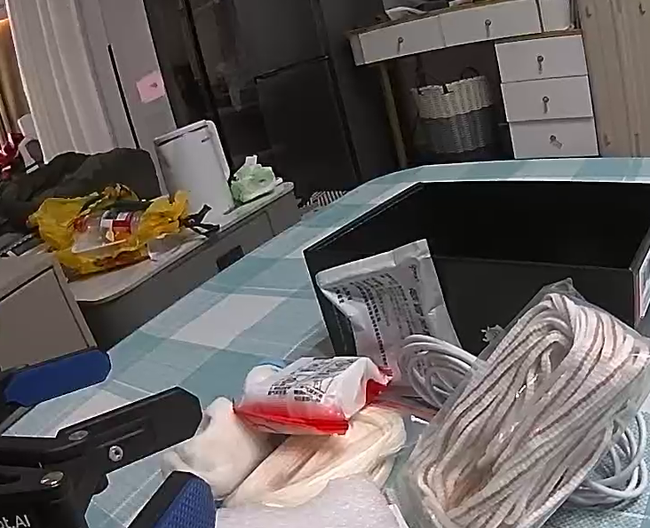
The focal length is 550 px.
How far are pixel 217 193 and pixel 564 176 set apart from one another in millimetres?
865

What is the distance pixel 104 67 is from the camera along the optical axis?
10.990 ft

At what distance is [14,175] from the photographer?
3.816 meters

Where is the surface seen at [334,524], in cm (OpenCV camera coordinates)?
(0.0, 8.3, 16.2)

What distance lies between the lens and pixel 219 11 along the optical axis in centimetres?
269.5

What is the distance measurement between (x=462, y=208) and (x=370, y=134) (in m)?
2.241

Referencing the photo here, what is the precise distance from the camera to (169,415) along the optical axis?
7.21 inches

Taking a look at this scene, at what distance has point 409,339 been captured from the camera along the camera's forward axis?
24.9 cm

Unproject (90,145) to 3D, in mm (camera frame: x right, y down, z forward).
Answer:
(-1665, -842, 3510)

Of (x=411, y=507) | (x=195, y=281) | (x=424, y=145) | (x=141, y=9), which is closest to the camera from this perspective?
(x=411, y=507)

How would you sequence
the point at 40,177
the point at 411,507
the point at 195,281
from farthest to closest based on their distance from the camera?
the point at 40,177 > the point at 195,281 > the point at 411,507

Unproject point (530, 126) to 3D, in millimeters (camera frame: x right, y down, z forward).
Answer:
(766, -547, 1952)

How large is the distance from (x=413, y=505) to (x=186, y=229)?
99.9 cm

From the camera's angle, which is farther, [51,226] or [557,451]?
[51,226]

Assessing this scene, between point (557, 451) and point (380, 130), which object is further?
point (380, 130)

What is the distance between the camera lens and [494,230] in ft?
1.108

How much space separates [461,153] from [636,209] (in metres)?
1.986

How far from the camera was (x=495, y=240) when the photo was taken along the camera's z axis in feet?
1.115

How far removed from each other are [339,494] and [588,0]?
194.8 cm

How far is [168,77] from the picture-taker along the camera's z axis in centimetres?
317.0

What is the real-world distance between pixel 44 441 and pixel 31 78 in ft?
12.483

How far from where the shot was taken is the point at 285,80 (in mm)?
2528
